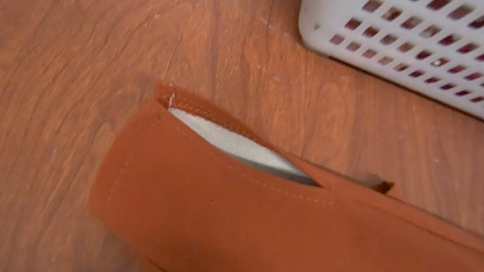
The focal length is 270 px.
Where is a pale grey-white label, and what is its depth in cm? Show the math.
Location: (234, 146)
Endpoints: (168, 108), (313, 186)
Apparent span = sqrt((313 - 168)^2 + (186 - 108)^2) = 165 px
Physical span ≈ 8.5 cm
Distance from the camera = focal length * physical span / apparent span = 270 * 8.5 / 165 = 13.9 cm
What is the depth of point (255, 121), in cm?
15.3
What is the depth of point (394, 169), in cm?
16.1
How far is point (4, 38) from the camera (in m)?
0.14
